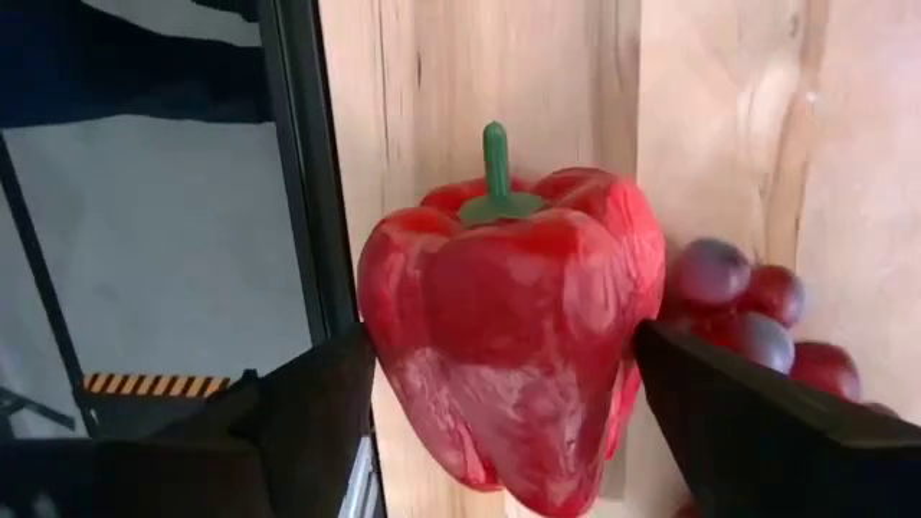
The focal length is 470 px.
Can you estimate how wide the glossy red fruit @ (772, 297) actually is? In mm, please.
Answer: 15
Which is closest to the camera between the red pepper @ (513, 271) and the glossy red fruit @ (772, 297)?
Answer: red pepper
